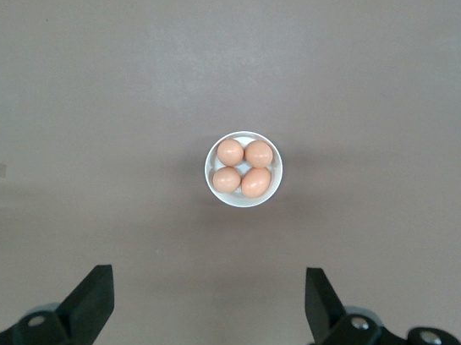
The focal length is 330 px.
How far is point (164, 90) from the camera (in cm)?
52.7
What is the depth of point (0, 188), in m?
0.552
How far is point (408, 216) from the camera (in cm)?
56.3
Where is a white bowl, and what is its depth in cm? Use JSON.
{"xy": [236, 199], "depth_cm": 51.3}
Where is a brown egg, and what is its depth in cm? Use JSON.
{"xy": [255, 183], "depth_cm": 49.5}
